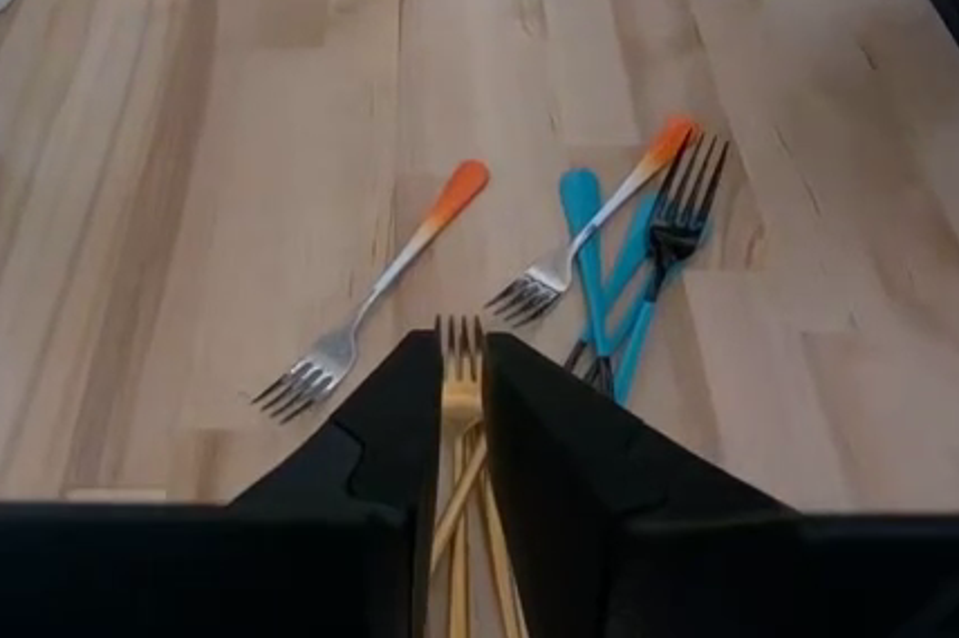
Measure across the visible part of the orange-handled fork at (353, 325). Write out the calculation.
Real size ≈ 16.4 cm
Endpoints: (275, 415), (488, 172)
Size in pixels = sqrt((488 - 275)^2 + (415 - 172)^2) = 323 px
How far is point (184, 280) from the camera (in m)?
0.36
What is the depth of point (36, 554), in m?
0.03
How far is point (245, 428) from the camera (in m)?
0.31
